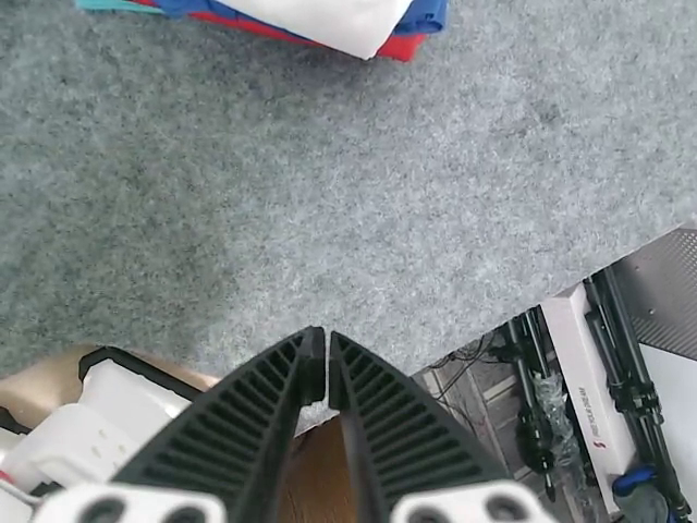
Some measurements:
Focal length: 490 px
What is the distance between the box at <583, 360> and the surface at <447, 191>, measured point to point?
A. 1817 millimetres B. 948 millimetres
B
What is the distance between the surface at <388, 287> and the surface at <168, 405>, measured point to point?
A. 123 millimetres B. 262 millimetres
A
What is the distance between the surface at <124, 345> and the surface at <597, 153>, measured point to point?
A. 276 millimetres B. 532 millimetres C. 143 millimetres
A
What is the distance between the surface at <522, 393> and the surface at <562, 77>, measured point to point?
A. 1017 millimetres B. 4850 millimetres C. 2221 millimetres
A
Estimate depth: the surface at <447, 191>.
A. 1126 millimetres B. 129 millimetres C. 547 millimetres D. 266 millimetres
D
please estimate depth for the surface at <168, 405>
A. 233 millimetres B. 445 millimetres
A
